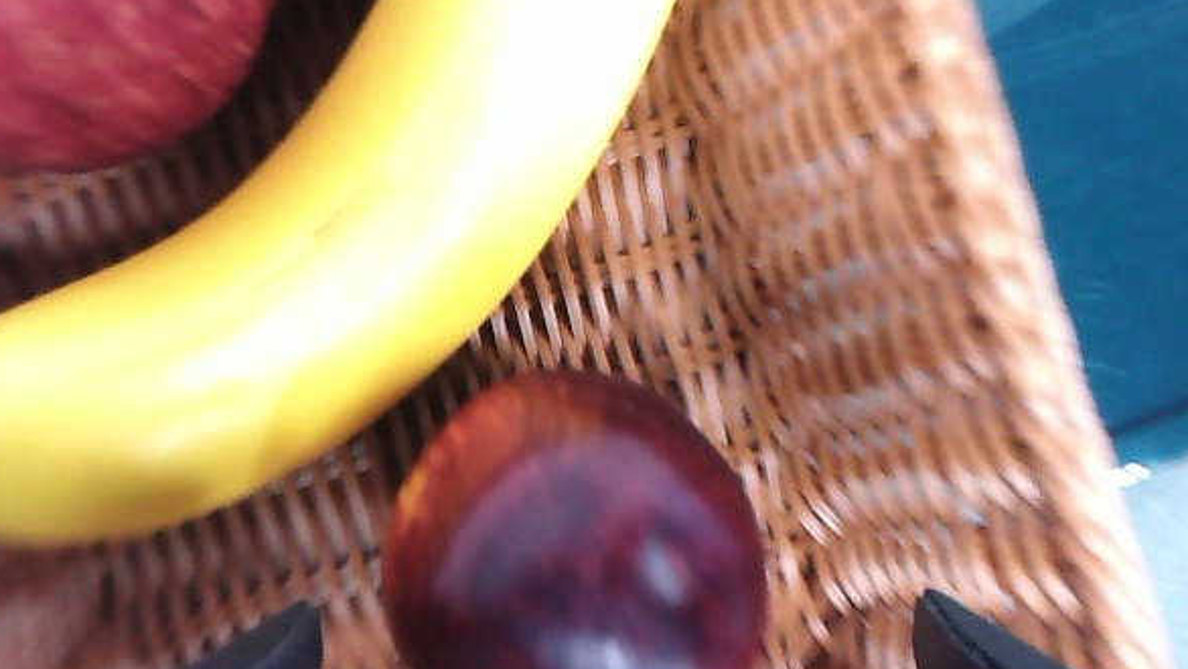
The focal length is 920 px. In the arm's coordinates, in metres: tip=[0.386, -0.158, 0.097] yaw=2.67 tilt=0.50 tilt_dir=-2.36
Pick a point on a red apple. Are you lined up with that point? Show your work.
Red apple: pixel (98, 25)
Spot straight below the gripper: (628, 621)
Gap right in the image ≈ -0.068 m
Gap up in the image ≈ 0.075 m
Image right, in the arm's axes = (cos(yaw), sin(yaw)) = (cos(2.67), sin(2.67)) = (-0.891, 0.454)
Image up, in the arm's axes = (-sin(yaw), cos(yaw)) = (-0.454, -0.891)
Move = gap right * image right + gap up * image up = -0.068 * (-0.891, 0.454) + 0.075 * (-0.454, -0.891) = (0.027, -0.098) m
New position = tip + move = (0.386, -0.158) + (0.027, -0.098) = (0.413, -0.256) m
Length of the move = sqrt(0.027^2 + (-0.098)^2) = 0.102 m
Lined up (within 0.02 m)? 0.102 >= 0.02, so no
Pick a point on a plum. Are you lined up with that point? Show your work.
Plum: pixel (576, 572)
Spot straight below the gripper: (628, 621)
Gap right in the image ≈ -0.008 m
Gap up in the image ≈ 0.006 m
Image right, in the arm's axes = (cos(yaw), sin(yaw)) = (cos(2.67), sin(2.67)) = (-0.891, 0.454)
Image up, in the arm's axes = (-sin(yaw), cos(yaw)) = (-0.454, -0.891)
Move = gap right * image right + gap up * image up = -0.008 * (-0.891, 0.454) + 0.006 * (-0.454, -0.891) = (0.004, -0.009) m
New position = tip + move = (0.386, -0.158) + (0.004, -0.009) = (0.390, -0.167) m
Length of the move = sqrt(0.004^2 + (-0.009)^2) = 0.010 m
Lined up (within 0.02 m)? 0.010 < 0.02, so yes
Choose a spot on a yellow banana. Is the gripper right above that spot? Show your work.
Yellow banana: pixel (343, 258)
Spot straight below the gripper: (628, 621)
Gap right in the image ≈ -0.040 m
Gap up in the image ≈ 0.052 m
Image right, in the arm's axes = (cos(yaw), sin(yaw)) = (cos(2.67), sin(2.67)) = (-0.891, 0.454)
Image up, in the arm's axes = (-sin(yaw), cos(yaw)) = (-0.454, -0.891)
Move = gap right * image right + gap up * image up = -0.040 * (-0.891, 0.454) + 0.052 * (-0.454, -0.891) = (0.012, -0.064) m
New position = tip + move = (0.386, -0.158) + (0.012, -0.064) = (0.398, -0.222) m
Length of the move = sqrt(0.012^2 + (-0.064)^2) = 0.065 m
Lined up (within 0.02 m)? 0.065 >= 0.02, so no
